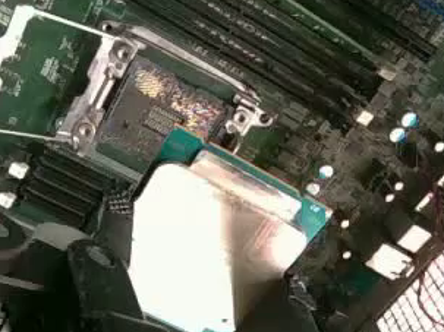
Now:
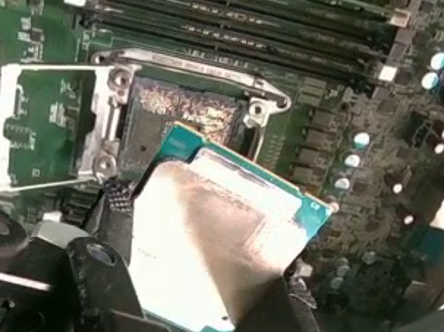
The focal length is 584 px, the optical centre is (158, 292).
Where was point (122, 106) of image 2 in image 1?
[116, 79]
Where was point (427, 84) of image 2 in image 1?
[393, 137]
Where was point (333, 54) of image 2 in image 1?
[321, 87]
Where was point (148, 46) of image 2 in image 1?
[157, 29]
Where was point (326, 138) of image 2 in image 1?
[295, 161]
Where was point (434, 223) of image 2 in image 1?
[369, 263]
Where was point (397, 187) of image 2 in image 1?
[345, 223]
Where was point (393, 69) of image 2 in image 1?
[370, 116]
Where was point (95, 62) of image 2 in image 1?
[103, 29]
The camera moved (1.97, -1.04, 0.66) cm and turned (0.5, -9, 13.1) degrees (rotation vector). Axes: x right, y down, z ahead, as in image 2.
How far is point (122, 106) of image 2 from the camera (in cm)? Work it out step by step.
In image 1: (116, 79)
Lens distortion: small
With the camera's turn undone = (116, 79) rotated by (-0.5, 9, -13.1) degrees = (161, 90)
Shift in x = 161 − 122 = 39 px
Pixels from centre = 161 − 158 = 3 px
Depth = (focal length × move right − pixels from centre × move ahead) / shift = (584 × 1.97 − 3 × 0.66) / 39 = (1150.48 − 1.98) / 39 = 1148.5 / 39 = 29.4 cm
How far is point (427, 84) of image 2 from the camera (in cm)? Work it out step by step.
In image 1: (393, 137)
Lens distortion: small
With the camera's turn undone = (393, 137) rotated by (-0.5, 9, -13.1) degrees = (461, 67)
Shift in x = 461 − 427 = 34 px
Pixels from centre = 461 − 158 = 303 px
Depth = (focal length × move right − pixels from centre × move ahead) / shift = (584 × 1.97 − 303 × 0.66) / 34 = (1150.48 − 199.98) / 34 = 950.5 / 34 = 28.0 cm
